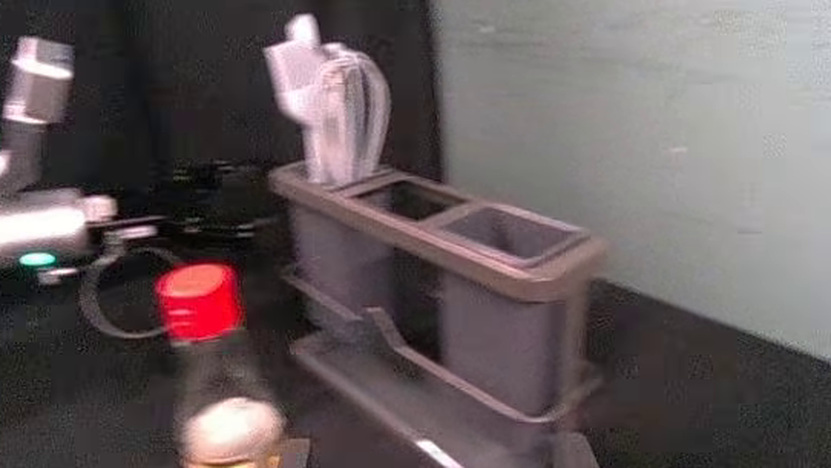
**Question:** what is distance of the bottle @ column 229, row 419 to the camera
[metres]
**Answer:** 0.266 metres.

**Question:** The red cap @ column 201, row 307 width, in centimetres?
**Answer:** 3.2 centimetres.

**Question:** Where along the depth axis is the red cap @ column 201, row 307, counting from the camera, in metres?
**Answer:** 0.253 metres.

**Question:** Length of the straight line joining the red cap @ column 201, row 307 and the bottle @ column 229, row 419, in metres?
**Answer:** 0.053 metres.

